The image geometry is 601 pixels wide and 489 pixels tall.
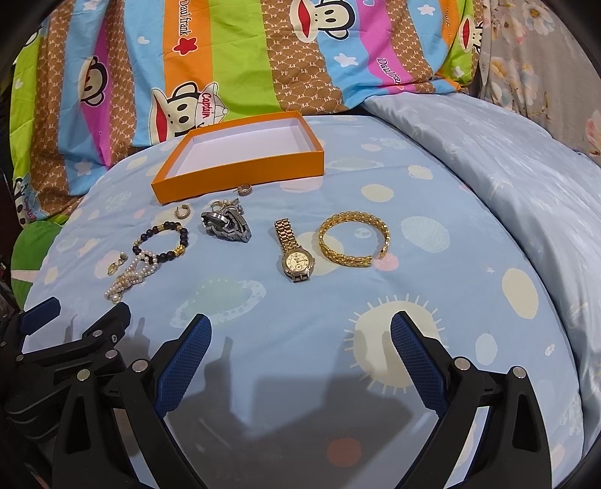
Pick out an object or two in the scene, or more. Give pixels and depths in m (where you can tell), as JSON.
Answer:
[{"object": "gold watch", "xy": [295, 250], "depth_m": 0.175}, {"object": "dark metal watch", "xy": [225, 226], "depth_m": 0.197}, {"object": "gold bangle", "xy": [353, 239]}]

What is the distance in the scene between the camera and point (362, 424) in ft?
0.33

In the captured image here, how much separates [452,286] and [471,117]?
514 millimetres

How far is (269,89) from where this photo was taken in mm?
462

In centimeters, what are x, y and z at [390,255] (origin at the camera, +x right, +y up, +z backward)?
(7.1, -0.1, -17.8)

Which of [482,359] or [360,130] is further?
[360,130]

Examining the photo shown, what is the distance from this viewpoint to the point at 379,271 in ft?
0.55

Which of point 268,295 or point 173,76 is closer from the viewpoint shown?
point 268,295

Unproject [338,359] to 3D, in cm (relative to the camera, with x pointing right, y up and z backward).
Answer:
(2.2, -6.3, -12.9)

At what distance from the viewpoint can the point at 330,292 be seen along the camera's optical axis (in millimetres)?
159

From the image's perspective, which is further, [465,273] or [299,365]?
[465,273]

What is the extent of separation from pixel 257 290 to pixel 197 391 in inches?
3.26

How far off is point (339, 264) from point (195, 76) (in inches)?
23.41

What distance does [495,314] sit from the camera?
0.13 metres

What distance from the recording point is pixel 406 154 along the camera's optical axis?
0.987ft

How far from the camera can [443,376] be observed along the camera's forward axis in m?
0.06

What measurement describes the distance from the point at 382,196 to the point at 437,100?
51.0cm

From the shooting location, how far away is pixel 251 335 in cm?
14.1
